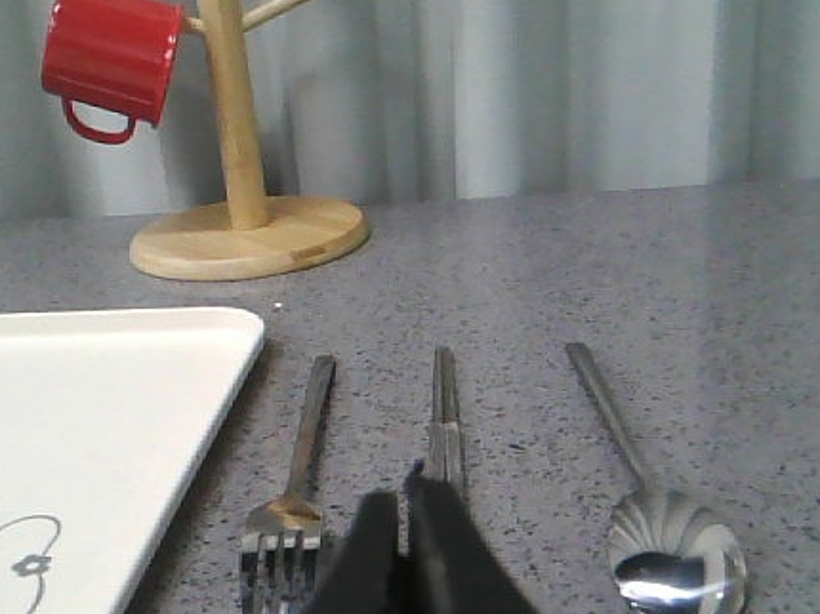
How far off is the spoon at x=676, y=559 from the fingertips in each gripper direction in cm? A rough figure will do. right: 7 cm, down: 9 cm, forward: 12 cm
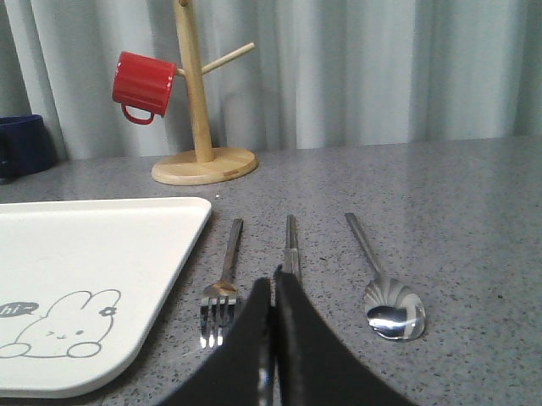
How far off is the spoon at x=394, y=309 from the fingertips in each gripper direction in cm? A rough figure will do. right: 7 cm, down: 9 cm, forward: 12 cm
